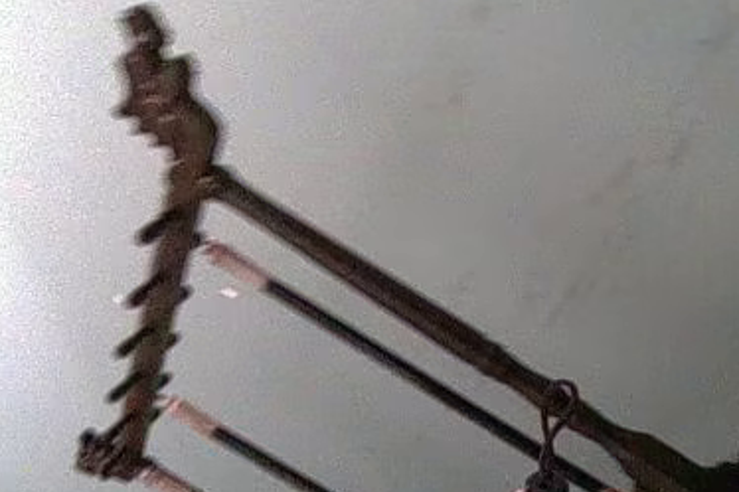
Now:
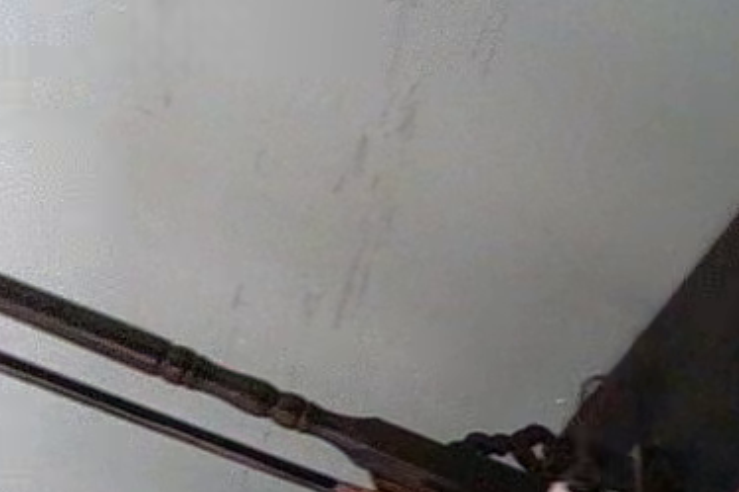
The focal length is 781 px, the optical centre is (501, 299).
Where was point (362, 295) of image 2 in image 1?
[583, 301]
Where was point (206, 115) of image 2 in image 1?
[488, 119]
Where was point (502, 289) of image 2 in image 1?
[721, 319]
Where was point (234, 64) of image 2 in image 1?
[529, 78]
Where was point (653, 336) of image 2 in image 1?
out of view
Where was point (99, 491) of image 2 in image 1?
[280, 430]
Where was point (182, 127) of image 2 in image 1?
[463, 126]
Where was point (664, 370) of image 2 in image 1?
out of view
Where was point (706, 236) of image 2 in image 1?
out of view
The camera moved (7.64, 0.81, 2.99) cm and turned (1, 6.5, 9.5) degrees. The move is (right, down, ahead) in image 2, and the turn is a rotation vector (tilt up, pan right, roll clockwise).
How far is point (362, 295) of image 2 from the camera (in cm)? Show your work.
Same point in image 1: (583, 301)
Lens distortion: small
Without the rotation = (583, 301) rotated by (-1, -6.5, -9.5) degrees = (495, 308)
Shift in x = 495 - 362 = 133 px
Pixels from centre = 495 - 501 = -6 px
Depth = (focal length * move right - pixels from centre * move ahead) / shift = (781 * 7.64 - (-6) * 2.99) / 133 = (5966.84 - (-17.94)) / 133 = 5984.78 / 133 = 45.0 cm
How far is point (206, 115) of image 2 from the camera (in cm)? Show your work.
Same point in image 1: (488, 119)
Lens distortion: small
Without the rotation = (488, 119) rotated by (-1, -6.5, -9.5) degrees = (371, 143)
Shift in x = 371 - 206 = 165 px
Pixels from centre = 371 - 501 = -130 px
Depth = (focal length * move right - pixels from centre * move ahead) / shift = (781 * 7.64 - (-130) * 2.99) / 165 = (5966.84 - (-388.7)) / 165 = 6355.54 / 165 = 38.5 cm
